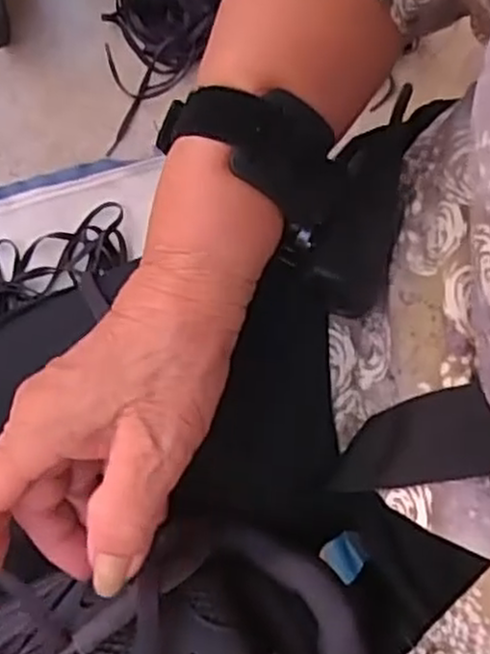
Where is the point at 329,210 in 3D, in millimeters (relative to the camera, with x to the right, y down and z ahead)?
(32, -45, 293)

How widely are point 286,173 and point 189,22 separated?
2.206 ft

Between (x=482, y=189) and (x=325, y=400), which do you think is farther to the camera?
(x=325, y=400)

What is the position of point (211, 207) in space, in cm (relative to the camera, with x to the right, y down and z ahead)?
(-1.2, -4.1, 26.3)

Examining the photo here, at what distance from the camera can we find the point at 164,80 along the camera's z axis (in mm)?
860

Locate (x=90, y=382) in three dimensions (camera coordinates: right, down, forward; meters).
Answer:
(-0.052, 0.019, 0.255)

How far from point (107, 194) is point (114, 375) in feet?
1.924

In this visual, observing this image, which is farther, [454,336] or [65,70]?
[65,70]

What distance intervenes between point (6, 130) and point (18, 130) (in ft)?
0.045

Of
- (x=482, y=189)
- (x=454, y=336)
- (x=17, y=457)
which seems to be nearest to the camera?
(x=482, y=189)

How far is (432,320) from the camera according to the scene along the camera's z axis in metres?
0.295

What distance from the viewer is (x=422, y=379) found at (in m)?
0.291

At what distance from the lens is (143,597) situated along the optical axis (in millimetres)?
279

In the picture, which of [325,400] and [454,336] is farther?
[325,400]

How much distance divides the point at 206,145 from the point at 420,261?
0.327ft

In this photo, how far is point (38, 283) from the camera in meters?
0.775

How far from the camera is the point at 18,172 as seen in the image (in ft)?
2.691

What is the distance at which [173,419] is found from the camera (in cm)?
25.1

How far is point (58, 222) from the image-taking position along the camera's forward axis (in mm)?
799

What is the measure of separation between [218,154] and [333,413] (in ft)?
0.437

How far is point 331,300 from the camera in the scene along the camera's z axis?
12.19 inches

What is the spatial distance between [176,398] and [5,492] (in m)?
0.069

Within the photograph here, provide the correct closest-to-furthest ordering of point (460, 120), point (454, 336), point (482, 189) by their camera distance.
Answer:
1. point (482, 189)
2. point (454, 336)
3. point (460, 120)
